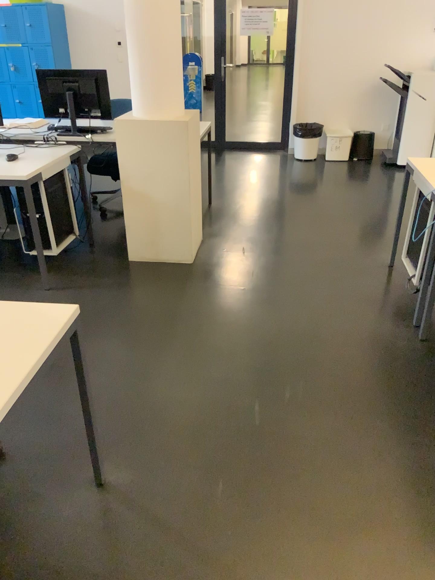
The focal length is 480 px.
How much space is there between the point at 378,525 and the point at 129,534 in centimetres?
81

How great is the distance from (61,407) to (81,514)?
57 cm

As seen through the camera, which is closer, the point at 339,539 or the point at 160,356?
the point at 339,539

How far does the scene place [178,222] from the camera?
333cm

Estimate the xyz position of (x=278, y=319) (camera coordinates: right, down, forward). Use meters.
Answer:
(0.35, 0.20, 2.73)

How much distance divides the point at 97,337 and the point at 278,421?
110cm

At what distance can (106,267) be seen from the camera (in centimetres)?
338

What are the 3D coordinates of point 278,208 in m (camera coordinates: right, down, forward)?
(0.58, -0.70, 4.50)

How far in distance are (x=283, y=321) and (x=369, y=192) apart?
280 centimetres

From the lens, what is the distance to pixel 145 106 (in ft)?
9.77

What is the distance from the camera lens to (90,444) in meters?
1.68

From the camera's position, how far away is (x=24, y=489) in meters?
1.71

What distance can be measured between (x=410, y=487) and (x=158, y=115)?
2.43 metres

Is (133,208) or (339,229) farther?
(339,229)

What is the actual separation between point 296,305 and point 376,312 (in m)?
0.45

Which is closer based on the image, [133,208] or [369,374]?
[369,374]

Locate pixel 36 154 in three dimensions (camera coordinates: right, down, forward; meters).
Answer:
(-1.21, -0.87, 3.25)

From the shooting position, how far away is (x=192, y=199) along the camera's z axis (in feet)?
11.0

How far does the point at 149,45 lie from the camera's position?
2855 millimetres

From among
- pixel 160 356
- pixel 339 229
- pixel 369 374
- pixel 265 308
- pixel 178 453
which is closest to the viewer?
pixel 178 453

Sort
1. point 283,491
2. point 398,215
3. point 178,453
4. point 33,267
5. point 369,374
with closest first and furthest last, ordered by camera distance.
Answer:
point 283,491 → point 178,453 → point 369,374 → point 398,215 → point 33,267

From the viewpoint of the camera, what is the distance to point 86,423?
5.23 feet

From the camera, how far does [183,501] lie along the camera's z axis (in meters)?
1.67
